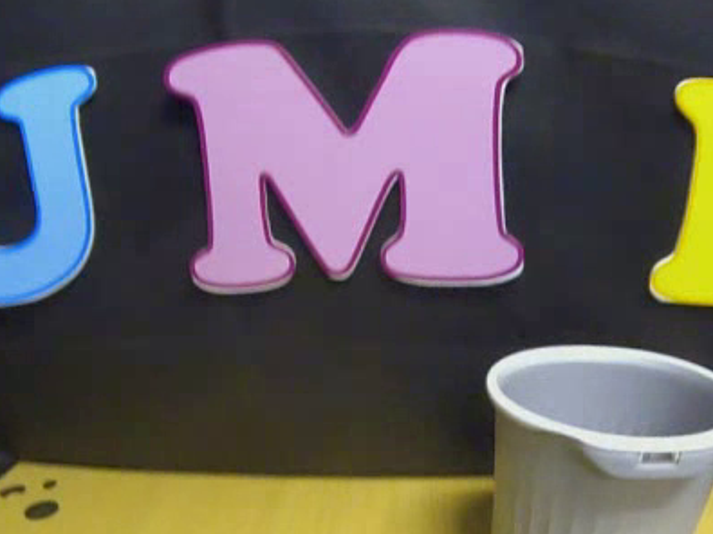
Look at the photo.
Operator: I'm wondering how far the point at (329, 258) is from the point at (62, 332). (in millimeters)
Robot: Close to 380 mm.
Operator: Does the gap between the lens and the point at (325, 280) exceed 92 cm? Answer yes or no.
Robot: No
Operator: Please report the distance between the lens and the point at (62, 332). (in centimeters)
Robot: About 70.4 cm from the camera.
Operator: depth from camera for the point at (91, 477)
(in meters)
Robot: 0.807 m.
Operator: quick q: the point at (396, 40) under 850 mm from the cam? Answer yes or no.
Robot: Yes
